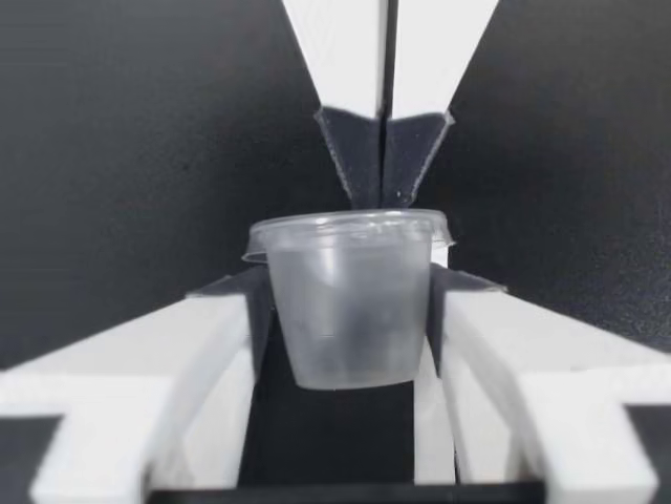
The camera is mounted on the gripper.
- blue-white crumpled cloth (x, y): No blue-white crumpled cloth in this image.
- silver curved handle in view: 0.
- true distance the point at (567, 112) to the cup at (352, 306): 9 centimetres.
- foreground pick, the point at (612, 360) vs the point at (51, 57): The point at (612, 360).
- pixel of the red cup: Red cup not visible.
